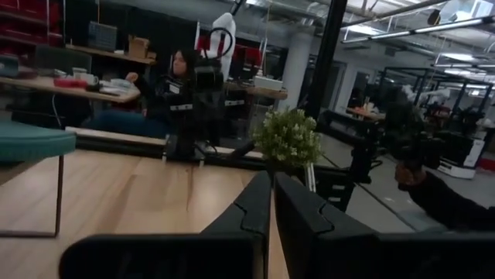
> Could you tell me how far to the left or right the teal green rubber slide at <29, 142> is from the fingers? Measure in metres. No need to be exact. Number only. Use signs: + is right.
-0.23
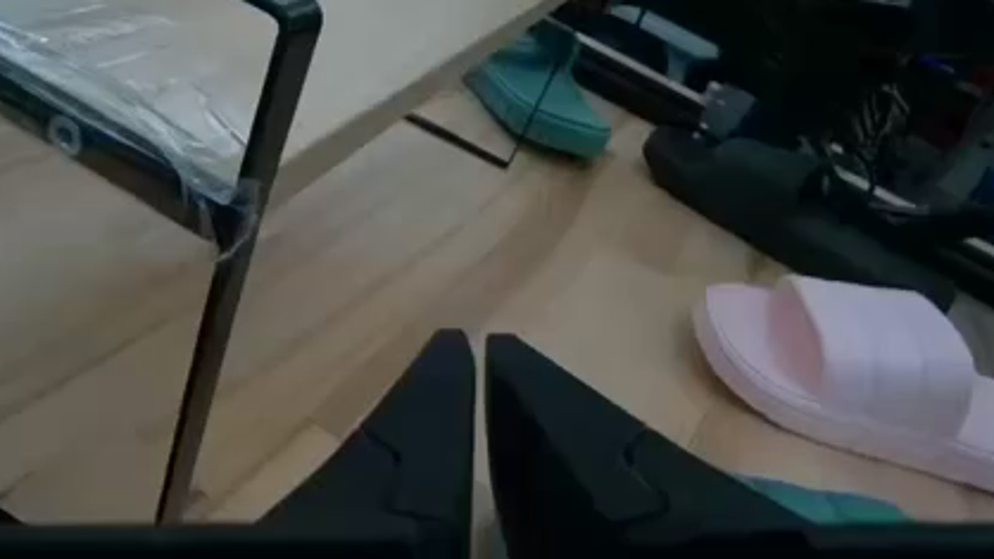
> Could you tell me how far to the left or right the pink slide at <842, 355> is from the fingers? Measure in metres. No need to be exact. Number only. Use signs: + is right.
+0.20
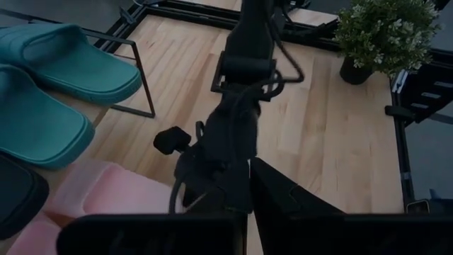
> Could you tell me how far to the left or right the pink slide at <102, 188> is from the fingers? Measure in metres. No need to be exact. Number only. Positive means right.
-0.24
